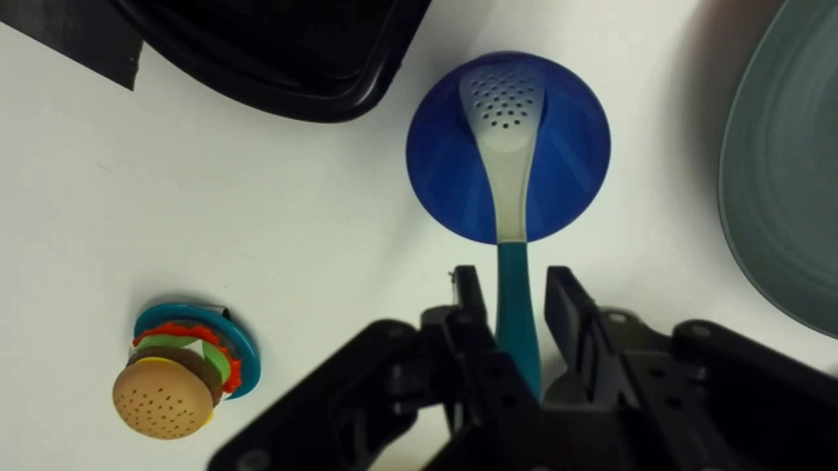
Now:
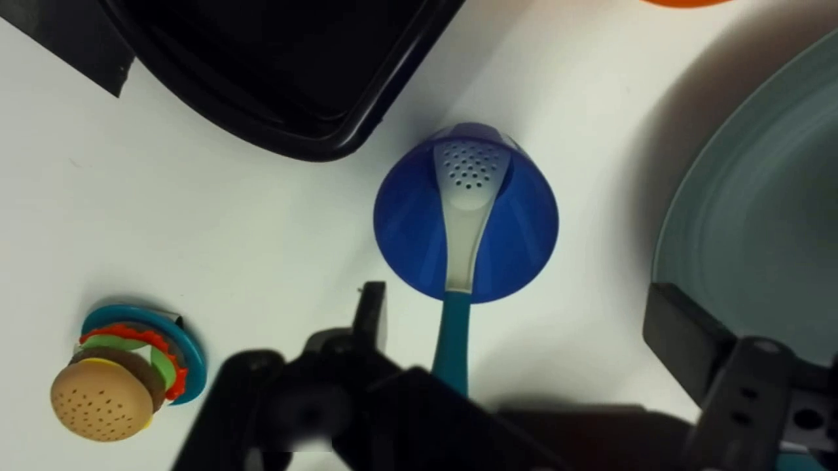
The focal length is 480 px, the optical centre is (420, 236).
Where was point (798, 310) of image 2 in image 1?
out of view
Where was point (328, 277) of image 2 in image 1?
[367, 248]
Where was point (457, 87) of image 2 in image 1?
[476, 19]
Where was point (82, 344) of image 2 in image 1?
[136, 346]
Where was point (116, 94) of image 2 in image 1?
[130, 87]
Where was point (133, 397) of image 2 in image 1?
[192, 392]
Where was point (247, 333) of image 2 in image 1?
[297, 319]
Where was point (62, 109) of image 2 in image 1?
[82, 111]
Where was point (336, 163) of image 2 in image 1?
[362, 122]
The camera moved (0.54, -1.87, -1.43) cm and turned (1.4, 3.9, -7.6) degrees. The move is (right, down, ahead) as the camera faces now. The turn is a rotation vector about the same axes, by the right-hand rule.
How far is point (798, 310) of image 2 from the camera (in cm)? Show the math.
Same point in image 1: out of view, so can't triangulate
Estimated depth ≈ 29.9 cm
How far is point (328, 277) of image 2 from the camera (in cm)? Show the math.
Same point in image 1: (367, 248)
Lens distortion: small
Without the rotation = (367, 248) rotated by (-1.4, -3.9, 7.6) degrees = (332, 251)
Shift in y = 251 - 277 = -26 px
Pixels from centre = 251 - 236 = 15 px
Depth = (focal length × move down - pixels from centre × move ahead) / shift = (480 × (-1.87) - 15 × (-1.43)) / (-26) = (-897.6 - (-21.45)) / (-26) = -876.15 / (-26) = 33.7 cm
